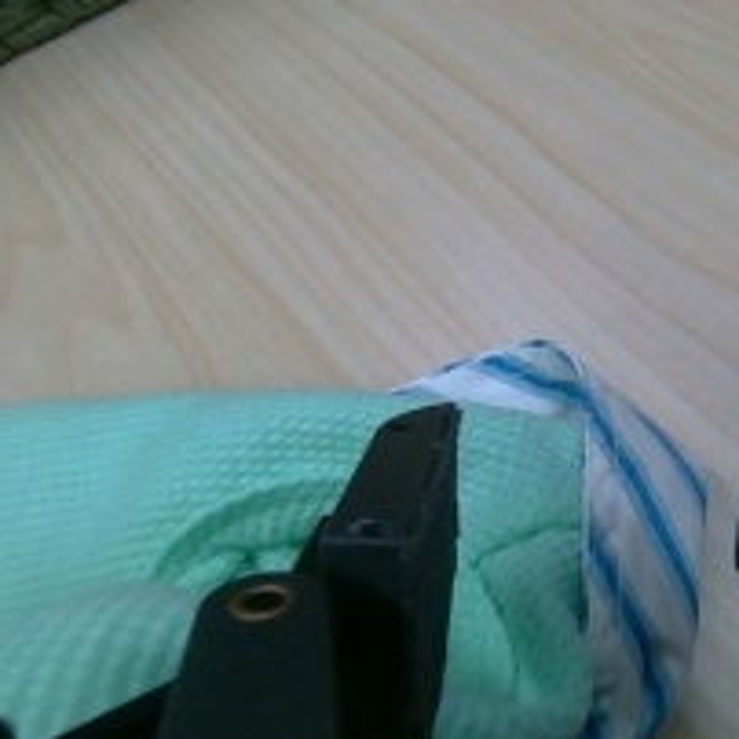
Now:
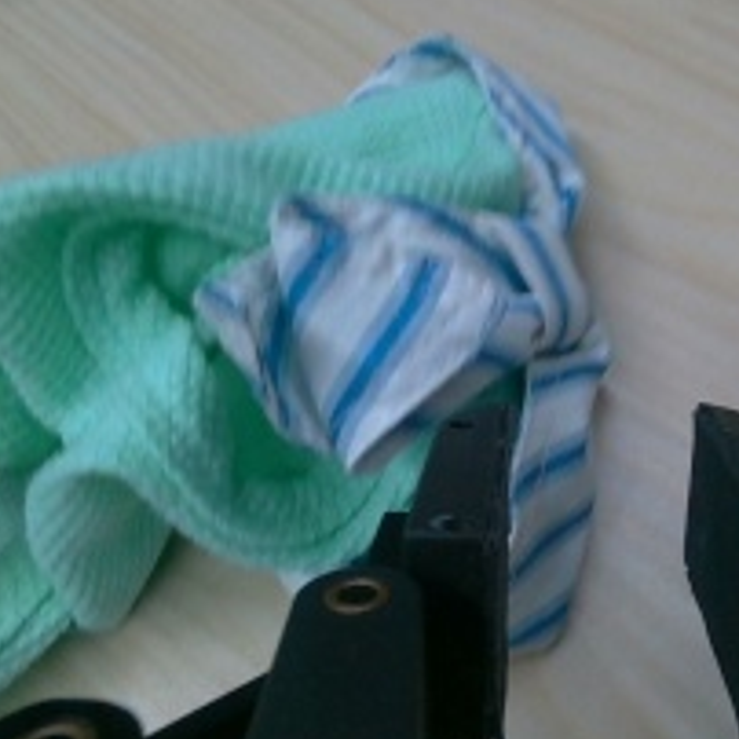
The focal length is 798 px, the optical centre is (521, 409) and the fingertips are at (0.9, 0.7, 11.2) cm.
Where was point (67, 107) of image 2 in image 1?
[210, 252]
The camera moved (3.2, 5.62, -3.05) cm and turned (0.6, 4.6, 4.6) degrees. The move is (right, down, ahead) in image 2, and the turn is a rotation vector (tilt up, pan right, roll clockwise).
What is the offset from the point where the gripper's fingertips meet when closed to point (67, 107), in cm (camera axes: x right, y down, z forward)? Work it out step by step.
Match in image 1: (210, 252)
Lens distortion: small
With the camera's turn undone = (210, 252) rotated by (-0.6, -4.6, -4.6) degrees = (123, 284)
Shift in y = 284 − 107 = 177 px
Pixels from centre = 284 − 409 = -125 px
Depth = (focal length × move down − pixels from centre × move ahead) ÷ shift = (798 × 5.62 − (-125) × (-3.05)) ÷ 177 = (4484.76 − 381.25) ÷ 177 = 4103.51 ÷ 177 = 23.2 cm
Right of the camera ≈ -13.3 cm
Down from the camera ≈ -8.9 cm
Offset = (right, down, depth) − fingertips = (-13.3, -8.9, 23.2) − (0.9, 0.7, 11.2) = (-14.2, -9.6, 12.0) cm
Between the fingers? no
